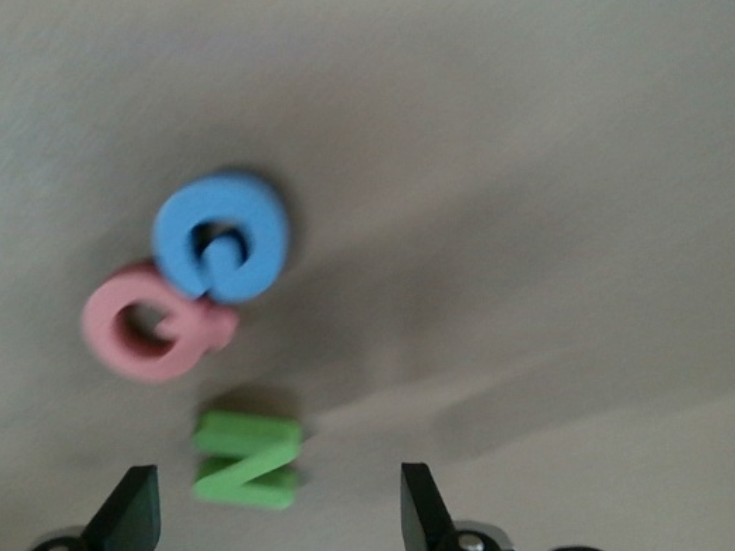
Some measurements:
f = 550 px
The sideways correction needed to align the end effector with the red round letter located at (149, 323) is 1.4 inches left.
On the wrist cam picture, the red round letter located at (149, 323) is away from where the fingers aim, vertically, by 2.0 inches up.
